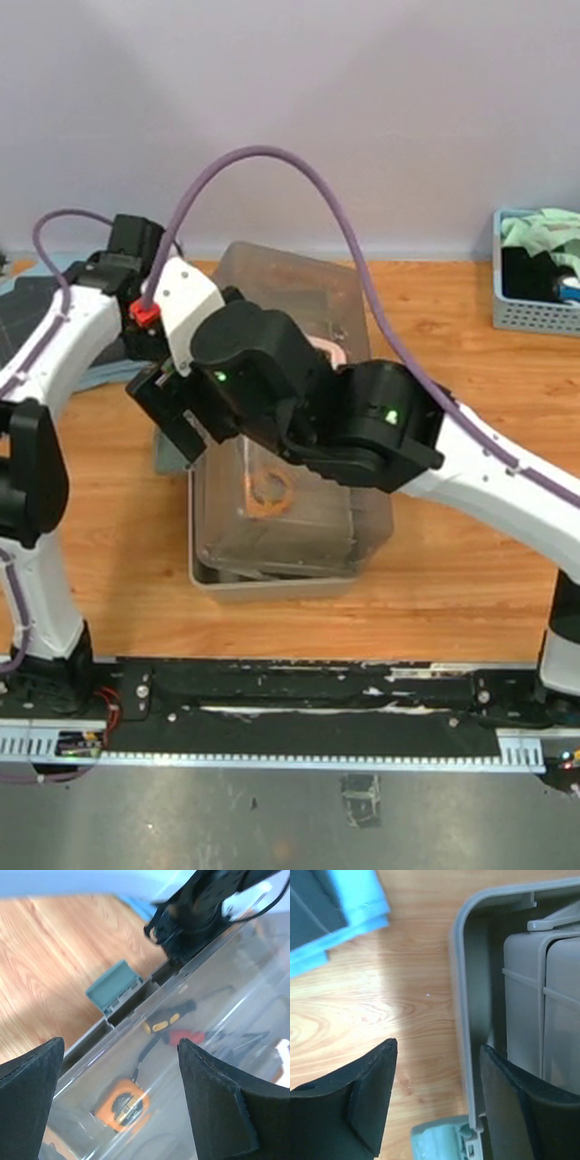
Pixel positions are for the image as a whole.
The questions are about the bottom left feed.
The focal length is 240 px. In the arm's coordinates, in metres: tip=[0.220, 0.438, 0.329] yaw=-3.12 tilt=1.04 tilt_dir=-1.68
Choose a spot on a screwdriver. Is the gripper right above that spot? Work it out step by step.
Screwdriver: pixel (171, 1017)
Spot straight below the gripper: (100, 1047)
Gap right in the image ~ 0.093 m
Gap up in the image ~ 0.040 m
Image right, in the arm's axes = (cos(yaw), sin(yaw)) = (cos(-3.12), sin(-3.12)) = (-1.000, -0.022)
Image up, in the arm's axes = (-sin(yaw), cos(yaw)) = (0.022, -1.000)
Move = gap right * image right + gap up * image up = 0.093 * (-1.000, -0.022) + 0.040 * (0.022, -1.000) = (-0.092, -0.042) m
Goal = tip + move = (0.220, 0.438) + (-0.092, -0.042) = (0.128, 0.396) m
Distance to move = sqrt((-0.092)**2 + (-0.042)**2) = 0.101 m
Lined up (within 0.02 m)? 0.101 >= 0.02, so no
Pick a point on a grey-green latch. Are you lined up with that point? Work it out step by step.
Grey-green latch: pixel (114, 988)
Spot straight below the gripper: (100, 1047)
Gap right in the image ~ 0.031 m
Gap up in the image ~ 0.098 m
Image right, in the arm's axes = (cos(yaw), sin(yaw)) = (cos(-3.12), sin(-3.12)) = (-1.000, -0.022)
Image up, in the arm's axes = (-sin(yaw), cos(yaw)) = (0.022, -1.000)
Move = gap right * image right + gap up * image up = 0.031 * (-1.000, -0.022) + 0.098 * (0.022, -1.000) = (-0.029, -0.099) m
Goal = tip + move = (0.220, 0.438) + (-0.029, -0.099) = (0.191, 0.339) m
Distance to move = sqrt((-0.029)**2 + (-0.099)**2) = 0.103 m
Lined up (within 0.02 m)? 0.103 >= 0.02, so no
